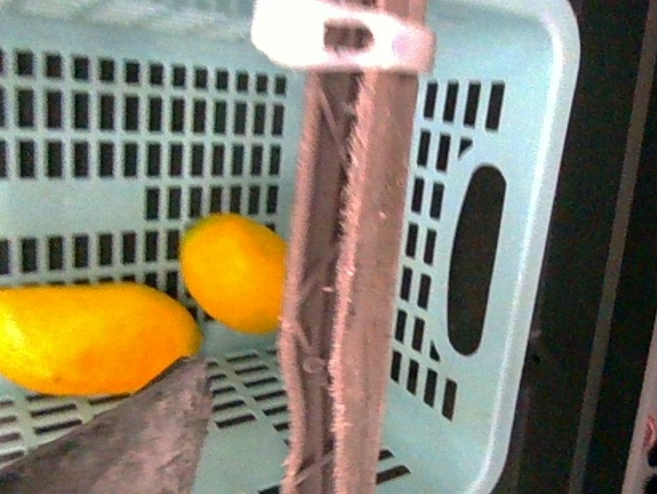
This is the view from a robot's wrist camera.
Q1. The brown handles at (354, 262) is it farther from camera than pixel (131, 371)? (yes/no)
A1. no

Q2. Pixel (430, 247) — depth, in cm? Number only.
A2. 36.8

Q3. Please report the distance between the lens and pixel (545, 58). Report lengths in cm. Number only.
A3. 28.8

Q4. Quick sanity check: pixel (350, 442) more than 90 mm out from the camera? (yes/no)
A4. yes

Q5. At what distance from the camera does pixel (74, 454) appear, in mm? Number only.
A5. 72

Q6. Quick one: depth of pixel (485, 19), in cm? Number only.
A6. 28.6

